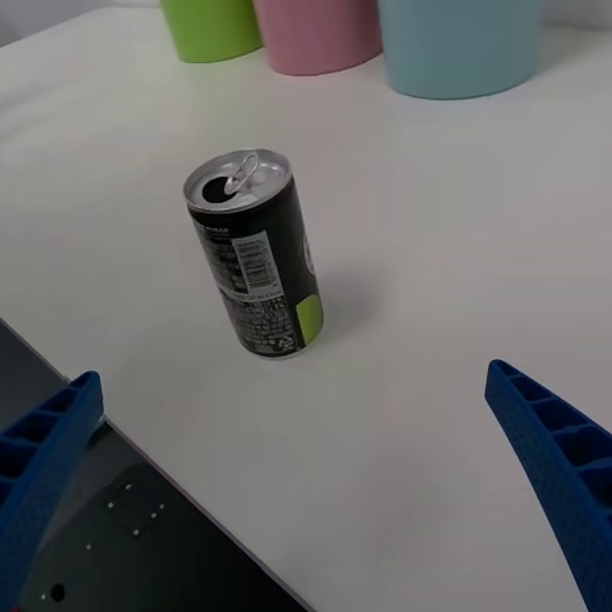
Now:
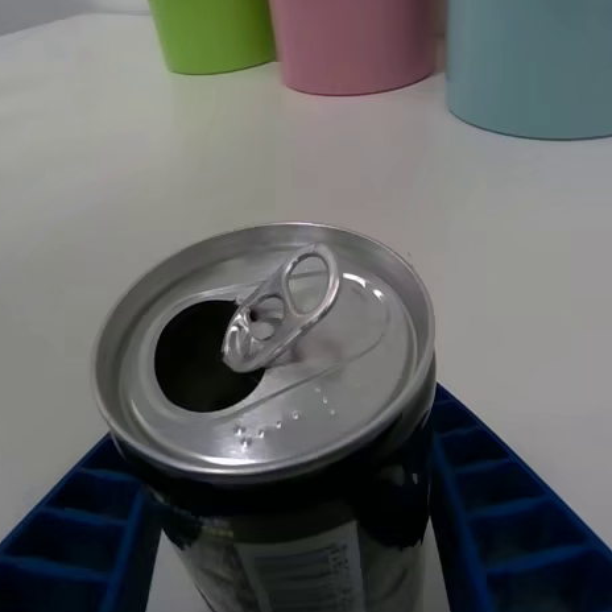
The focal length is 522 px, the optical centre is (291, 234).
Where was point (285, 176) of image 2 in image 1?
[265, 136]
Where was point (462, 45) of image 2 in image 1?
[385, 36]
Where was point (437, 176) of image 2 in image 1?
[365, 129]
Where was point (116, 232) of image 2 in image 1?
[155, 179]
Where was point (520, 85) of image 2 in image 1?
[422, 62]
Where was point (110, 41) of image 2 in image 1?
[127, 35]
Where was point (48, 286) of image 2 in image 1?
[117, 213]
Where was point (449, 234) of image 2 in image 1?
[364, 165]
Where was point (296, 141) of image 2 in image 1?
[274, 111]
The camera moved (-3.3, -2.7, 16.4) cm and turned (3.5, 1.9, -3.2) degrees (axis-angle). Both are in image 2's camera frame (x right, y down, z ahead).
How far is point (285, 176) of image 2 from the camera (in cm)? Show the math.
Same point in image 1: (265, 136)
Lens distortion: small
With the camera's turn undone = (265, 136) rotated by (-3.5, -1.9, 3.2) degrees = (253, 167)
Disparity in x = 253 - 285 = -32 px
Pixels from centre = 253 - 291 = -38 px
Depth = (focal length * move right - pixels from centre * move ahead) / disparity = (522 * (-3.3) - (-38) * 16.4) / (-32) = (-1722.6 - (-623.2)) / (-32) = -1099.4 / (-32) = 34.4 cm
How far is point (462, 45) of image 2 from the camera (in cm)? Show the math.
Same point in image 1: (385, 36)
Lens distortion: small
With the camera's turn undone = (385, 36) rotated by (-3.5, -1.9, 3.2) degrees = (375, 78)
Disparity in x = 375 - 462 = -87 px
Pixels from centre = 375 - 291 = 84 px
Depth = (focal length * move right - pixels from centre * move ahead) / disparity = (522 * (-3.3) - 84 * 16.4) / (-87) = (-1722.6 - 1377.6) / (-87) = -3100.2 / (-87) = 35.6 cm
